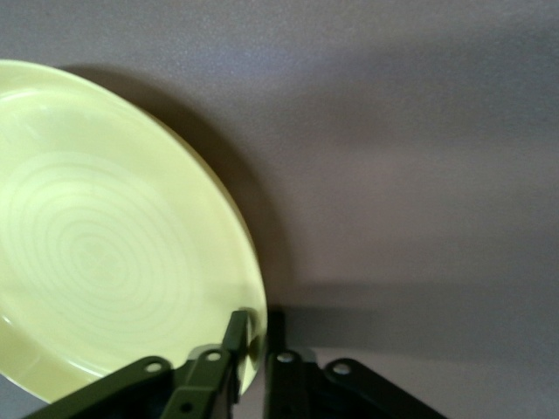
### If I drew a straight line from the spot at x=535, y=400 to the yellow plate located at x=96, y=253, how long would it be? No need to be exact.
21cm

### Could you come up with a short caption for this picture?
A robot gripper closes in on the rim of a pale yellow-green plate.

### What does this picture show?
It shows a black two-fingered gripper at the edge of a light yellow-green plate on a plain grey surface.

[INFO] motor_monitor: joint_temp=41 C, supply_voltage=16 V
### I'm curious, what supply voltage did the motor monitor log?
The logged supply voltage was 16 V.

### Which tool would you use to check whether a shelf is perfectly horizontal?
A spirit level

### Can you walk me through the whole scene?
A round, pale yellow-green plate with faint concentric rings at its centre is partly in view on the left. The black fingers of a gripper reach in from the bottom and meet at its rim. The rest of the view is a plain grey surface with soft shadows falling across it.

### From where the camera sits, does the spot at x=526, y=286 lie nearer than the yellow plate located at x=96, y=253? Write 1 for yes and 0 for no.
1

